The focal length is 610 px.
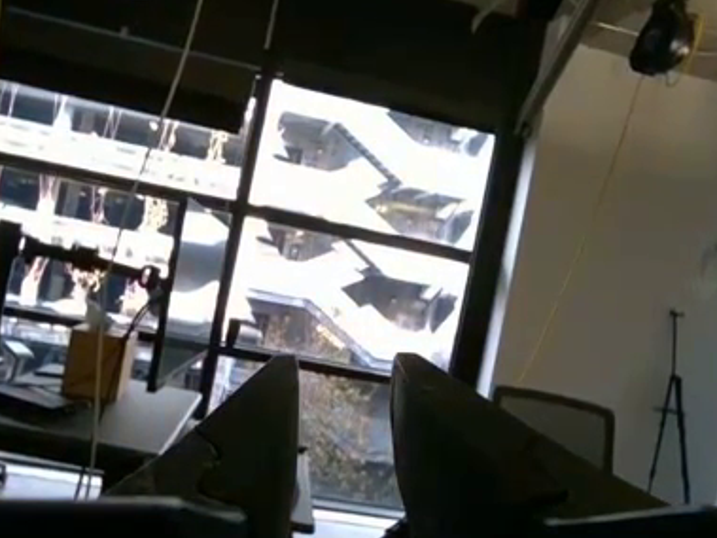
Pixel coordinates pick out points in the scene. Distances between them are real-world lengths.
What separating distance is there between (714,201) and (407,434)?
4005mm

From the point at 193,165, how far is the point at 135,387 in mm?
1708

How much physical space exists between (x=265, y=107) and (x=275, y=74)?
0.573 ft

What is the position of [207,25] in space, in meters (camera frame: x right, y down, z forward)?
(-0.796, -1.276, 3.148)

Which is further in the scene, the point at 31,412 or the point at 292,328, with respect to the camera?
the point at 292,328

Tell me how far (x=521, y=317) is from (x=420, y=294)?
21.68 inches

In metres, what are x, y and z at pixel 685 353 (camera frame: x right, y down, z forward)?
(1.782, 0.464, 3.548)

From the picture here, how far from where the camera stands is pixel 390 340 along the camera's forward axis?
3.493 metres

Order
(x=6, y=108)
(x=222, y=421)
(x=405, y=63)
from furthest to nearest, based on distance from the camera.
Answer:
(x=405, y=63), (x=6, y=108), (x=222, y=421)

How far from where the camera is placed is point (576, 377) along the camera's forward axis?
348.7 cm

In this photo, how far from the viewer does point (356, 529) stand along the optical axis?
308.4 centimetres

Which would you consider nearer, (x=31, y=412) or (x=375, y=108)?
(x=31, y=412)

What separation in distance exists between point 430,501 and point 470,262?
3.511 m

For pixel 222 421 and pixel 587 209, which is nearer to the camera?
pixel 222 421

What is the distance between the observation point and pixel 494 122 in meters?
3.495

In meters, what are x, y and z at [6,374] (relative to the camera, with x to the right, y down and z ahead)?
(-0.819, 0.245, 1.336)

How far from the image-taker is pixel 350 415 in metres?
3.420

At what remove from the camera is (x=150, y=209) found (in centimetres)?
309.8

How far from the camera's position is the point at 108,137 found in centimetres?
301.6

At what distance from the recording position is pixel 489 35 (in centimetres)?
348.9

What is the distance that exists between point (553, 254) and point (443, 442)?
3548 millimetres

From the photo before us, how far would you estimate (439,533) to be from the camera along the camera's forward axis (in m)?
0.081

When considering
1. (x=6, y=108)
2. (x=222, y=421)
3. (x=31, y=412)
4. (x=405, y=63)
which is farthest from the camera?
(x=405, y=63)
